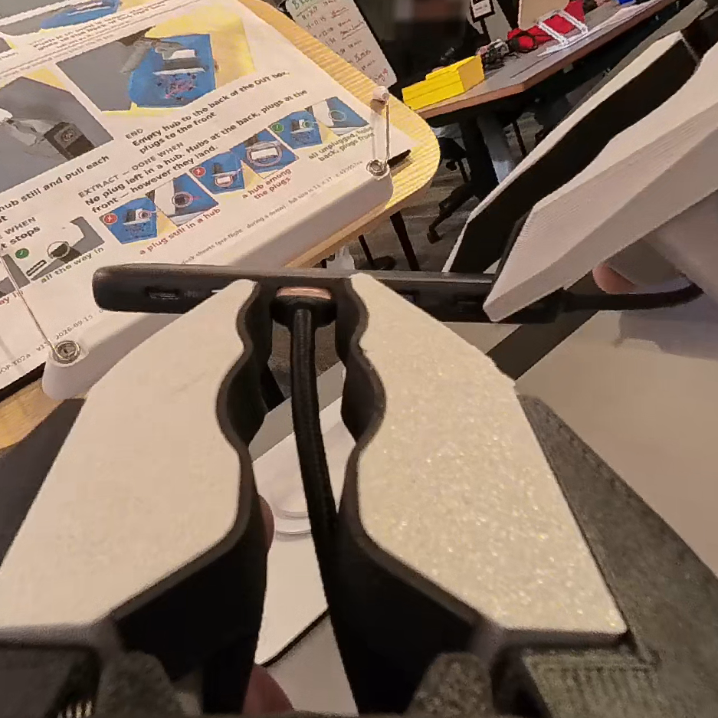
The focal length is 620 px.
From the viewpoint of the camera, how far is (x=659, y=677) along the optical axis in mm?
63

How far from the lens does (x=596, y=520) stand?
78 mm

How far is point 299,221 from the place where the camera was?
0.308 metres

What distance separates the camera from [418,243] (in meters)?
3.507

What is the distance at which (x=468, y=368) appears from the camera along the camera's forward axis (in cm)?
10.1

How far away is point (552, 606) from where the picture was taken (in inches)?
2.68

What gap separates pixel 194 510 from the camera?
0.243 ft

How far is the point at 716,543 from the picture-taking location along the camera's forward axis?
0.912 ft

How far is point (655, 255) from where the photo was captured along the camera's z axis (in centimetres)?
18.8
